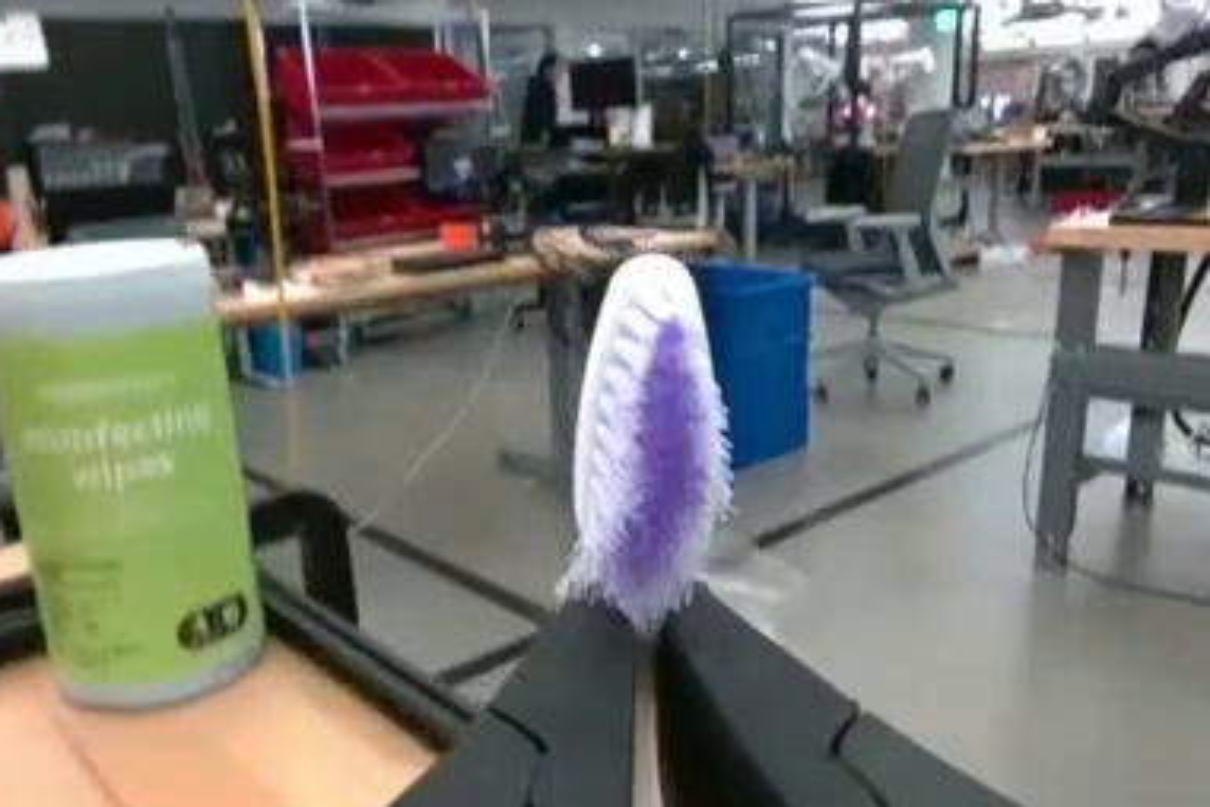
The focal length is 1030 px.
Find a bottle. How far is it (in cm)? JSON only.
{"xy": [119, 459], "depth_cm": 45.5}
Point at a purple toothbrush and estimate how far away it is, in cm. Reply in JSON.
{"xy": [646, 459], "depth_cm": 9.6}
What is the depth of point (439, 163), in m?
4.924
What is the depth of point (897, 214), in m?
4.020
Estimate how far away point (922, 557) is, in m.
2.624
